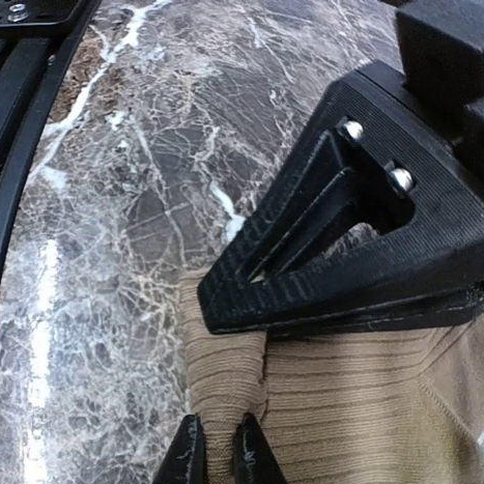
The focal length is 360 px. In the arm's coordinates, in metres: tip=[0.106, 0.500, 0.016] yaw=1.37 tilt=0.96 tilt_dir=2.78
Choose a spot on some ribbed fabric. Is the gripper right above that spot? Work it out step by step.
Ribbed fabric: at (365, 414)
Where the gripper would land: (219, 429)
Gap right in the picture ~ 0.053 m
Gap up in the picture ~ 0.002 m
Picture right, in the arm's axes = (cos(yaw), sin(yaw)) = (cos(1.37), sin(1.37)) = (0.199, 0.980)
Picture up, in the arm's axes = (-sin(yaw), cos(yaw)) = (-0.980, 0.199)
Move = gap right * picture right + gap up * picture up = 0.053 * (0.199, 0.980) + 0.002 * (-0.980, 0.199) = (0.009, 0.052) m
Target = tip + move = (0.106, 0.500) + (0.009, 0.052) = (0.115, 0.552) m
Distance to move = sqrt(0.009**2 + 0.052**2) = 0.053 m
Lined up (within 0.02 m)? 0.053 >= 0.02, so no
